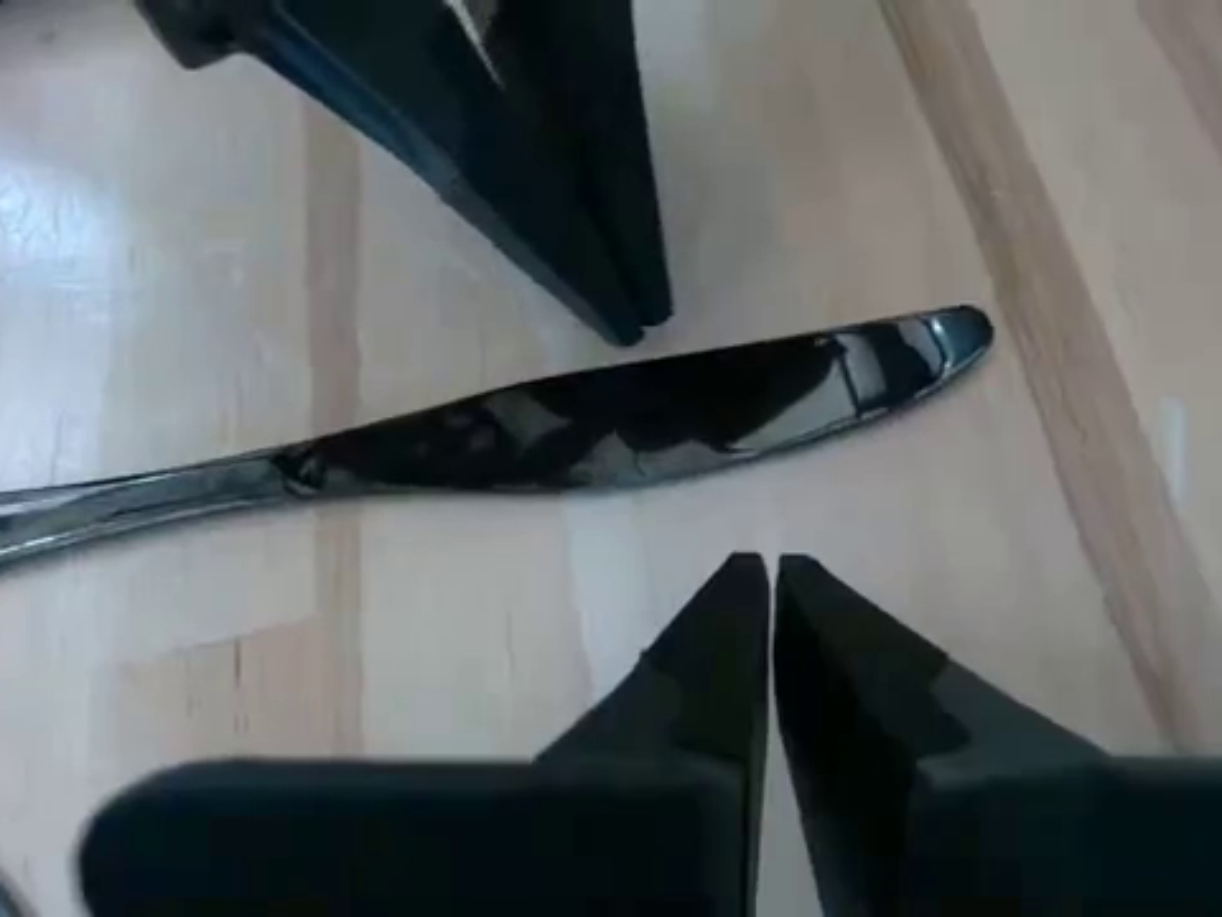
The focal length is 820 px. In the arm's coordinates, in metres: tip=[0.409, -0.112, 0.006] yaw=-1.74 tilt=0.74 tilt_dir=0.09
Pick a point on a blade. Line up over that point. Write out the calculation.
Blade: pixel (622, 421)
Where the gripper would land: (786, 621)
Gap right in the picture ≈ -0.025 m
Gap up in the picture ≈ 0.032 m
Picture right, in the arm's axes = (cos(yaw), sin(yaw)) = (cos(-1.74), sin(-1.74)) = (-0.168, -0.986)
Picture up, in the arm's axes = (-sin(yaw), cos(yaw)) = (0.986, -0.168)
Move = gap right × picture right + gap up × picture up = -0.025 × (-0.168, -0.986) + 0.032 × (0.986, -0.168) = (0.036, 0.019) m
New position = tip + move = (0.409, -0.112) + (0.036, 0.019) = (0.445, -0.093) m
Length of the move = √(0.036² + 0.019²) = 0.041 m
Already lined up (within 0.02 m)? 0.041 ≥ 0.02, so no
